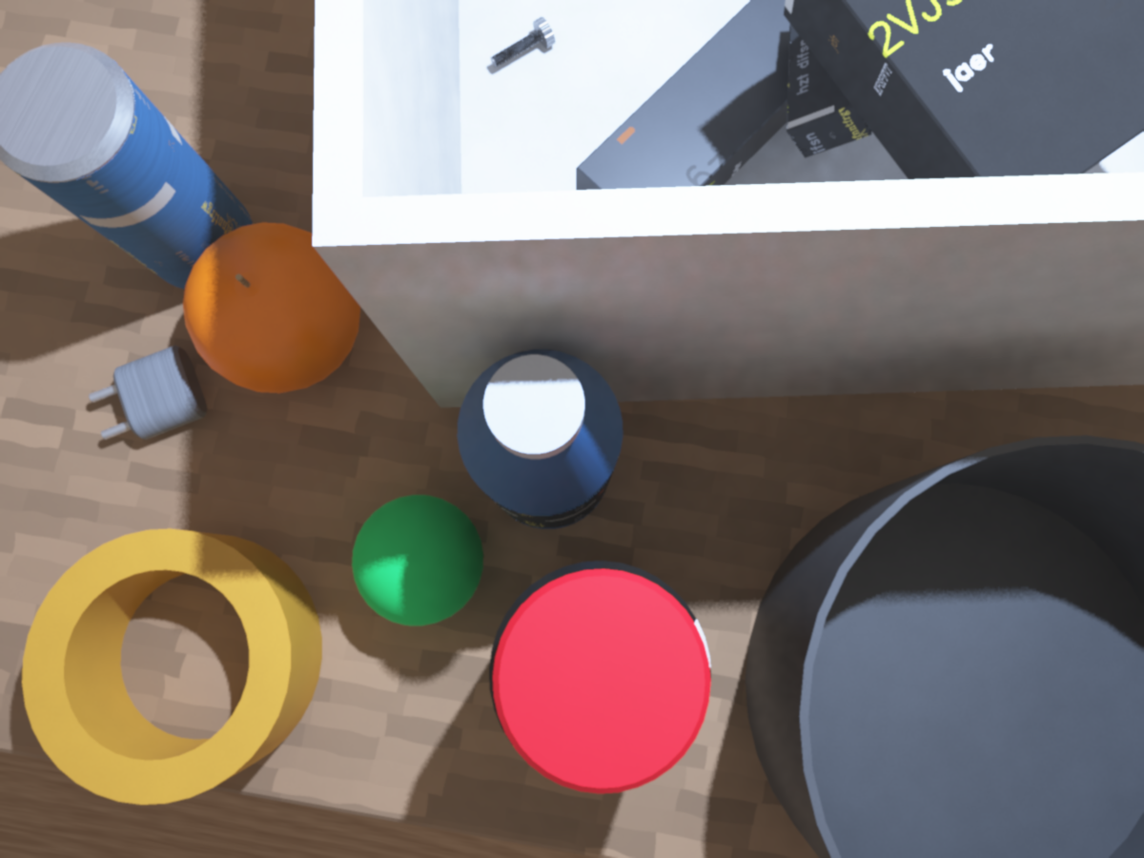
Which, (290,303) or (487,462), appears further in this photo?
(290,303)

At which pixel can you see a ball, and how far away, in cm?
[418, 560], 37.5 cm

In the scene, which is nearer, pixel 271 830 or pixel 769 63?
pixel 769 63

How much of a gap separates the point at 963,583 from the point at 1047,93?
221 millimetres

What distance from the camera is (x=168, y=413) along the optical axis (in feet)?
1.39

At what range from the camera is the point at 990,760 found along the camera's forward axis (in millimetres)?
413

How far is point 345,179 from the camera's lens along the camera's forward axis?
0.748 feet

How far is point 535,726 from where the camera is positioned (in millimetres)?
273

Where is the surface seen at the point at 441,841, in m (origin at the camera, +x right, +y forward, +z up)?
(-0.162, 1.145, -0.512)

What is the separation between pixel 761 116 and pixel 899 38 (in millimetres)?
117

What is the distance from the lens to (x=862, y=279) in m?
0.27

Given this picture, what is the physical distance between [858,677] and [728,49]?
0.29 meters

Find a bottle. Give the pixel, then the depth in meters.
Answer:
(541, 433), 0.273 meters

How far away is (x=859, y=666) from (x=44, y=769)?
3.712ft

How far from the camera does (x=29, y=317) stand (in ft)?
1.48

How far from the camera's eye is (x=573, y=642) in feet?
0.91

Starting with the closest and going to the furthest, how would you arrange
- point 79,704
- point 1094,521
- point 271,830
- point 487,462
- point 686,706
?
point 686,706, point 487,462, point 79,704, point 1094,521, point 271,830

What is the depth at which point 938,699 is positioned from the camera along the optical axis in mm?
417

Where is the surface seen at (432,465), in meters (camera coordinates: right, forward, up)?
(-0.066, 0.438, -0.017)
